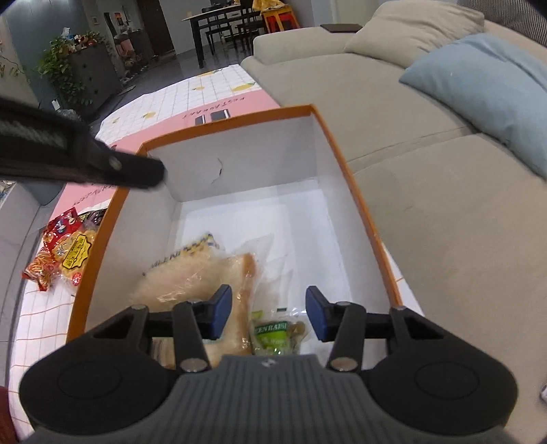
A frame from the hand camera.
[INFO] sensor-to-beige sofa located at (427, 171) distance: 31.7 centimetres.
